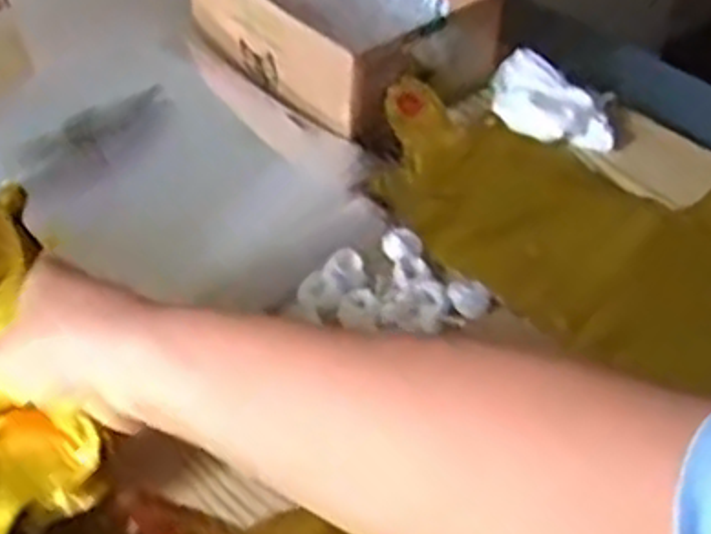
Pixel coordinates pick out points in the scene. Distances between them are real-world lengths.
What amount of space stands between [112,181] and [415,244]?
0.19m

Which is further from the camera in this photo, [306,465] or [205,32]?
[205,32]

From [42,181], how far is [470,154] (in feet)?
0.83

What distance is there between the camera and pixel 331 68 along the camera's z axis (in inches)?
24.27

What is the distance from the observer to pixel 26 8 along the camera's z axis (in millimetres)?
675

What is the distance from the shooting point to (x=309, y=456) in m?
0.35

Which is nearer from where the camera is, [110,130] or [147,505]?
[147,505]

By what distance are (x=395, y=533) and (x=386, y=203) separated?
280mm

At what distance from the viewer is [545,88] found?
0.66 m

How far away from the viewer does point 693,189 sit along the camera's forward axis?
0.62m

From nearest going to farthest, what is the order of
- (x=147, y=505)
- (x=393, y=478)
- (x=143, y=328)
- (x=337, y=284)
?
(x=393, y=478)
(x=143, y=328)
(x=147, y=505)
(x=337, y=284)

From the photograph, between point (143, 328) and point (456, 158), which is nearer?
point (143, 328)

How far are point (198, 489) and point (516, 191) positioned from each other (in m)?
0.27

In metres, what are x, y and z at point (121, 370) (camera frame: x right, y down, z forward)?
(-0.087, 0.038, 0.385)

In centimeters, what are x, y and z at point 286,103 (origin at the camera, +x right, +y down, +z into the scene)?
(-4.5, -10.4, 65.7)

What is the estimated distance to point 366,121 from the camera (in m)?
0.62

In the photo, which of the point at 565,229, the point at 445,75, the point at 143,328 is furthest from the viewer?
the point at 445,75

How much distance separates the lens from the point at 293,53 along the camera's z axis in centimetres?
64.0

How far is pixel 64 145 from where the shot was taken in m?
0.61

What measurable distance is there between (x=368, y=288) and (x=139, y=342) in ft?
0.59

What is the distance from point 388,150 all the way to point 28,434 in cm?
27.9

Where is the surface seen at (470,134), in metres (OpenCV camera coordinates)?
(0.068, -0.080, 0.627)

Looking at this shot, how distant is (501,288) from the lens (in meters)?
0.60
